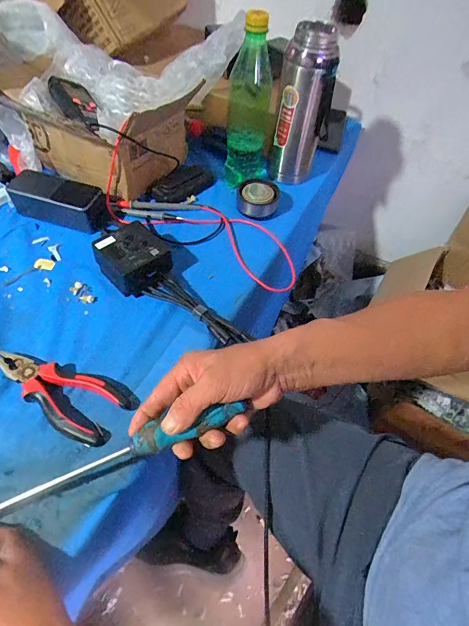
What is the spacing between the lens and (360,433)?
0.488m

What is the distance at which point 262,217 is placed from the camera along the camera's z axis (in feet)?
1.903

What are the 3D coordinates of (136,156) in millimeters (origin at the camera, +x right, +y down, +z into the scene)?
(-144, -230, 538)

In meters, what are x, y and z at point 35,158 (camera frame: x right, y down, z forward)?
(-0.314, -0.243, 0.576)

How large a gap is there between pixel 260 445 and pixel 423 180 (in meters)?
0.724

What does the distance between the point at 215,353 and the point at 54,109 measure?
1.663 feet

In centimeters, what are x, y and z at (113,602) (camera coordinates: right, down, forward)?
(-26.2, 62.6, 79.2)

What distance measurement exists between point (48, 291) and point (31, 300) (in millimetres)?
22

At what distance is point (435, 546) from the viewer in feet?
1.120

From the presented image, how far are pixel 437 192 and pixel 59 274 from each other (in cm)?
84.7

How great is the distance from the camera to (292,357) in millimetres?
322

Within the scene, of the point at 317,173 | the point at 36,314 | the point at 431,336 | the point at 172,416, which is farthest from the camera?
the point at 317,173

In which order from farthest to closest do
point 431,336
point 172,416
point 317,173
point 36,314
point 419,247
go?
point 419,247
point 317,173
point 36,314
point 431,336
point 172,416

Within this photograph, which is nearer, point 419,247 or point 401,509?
point 401,509

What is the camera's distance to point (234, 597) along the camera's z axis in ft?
2.591

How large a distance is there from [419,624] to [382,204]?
0.838 metres

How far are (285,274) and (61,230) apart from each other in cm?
34.4

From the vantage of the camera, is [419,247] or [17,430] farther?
[419,247]

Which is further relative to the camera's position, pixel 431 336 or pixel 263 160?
pixel 263 160

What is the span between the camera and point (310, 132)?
57.8 centimetres

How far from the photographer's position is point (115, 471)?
13.81 inches

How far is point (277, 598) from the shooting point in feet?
2.609

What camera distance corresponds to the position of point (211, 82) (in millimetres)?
620
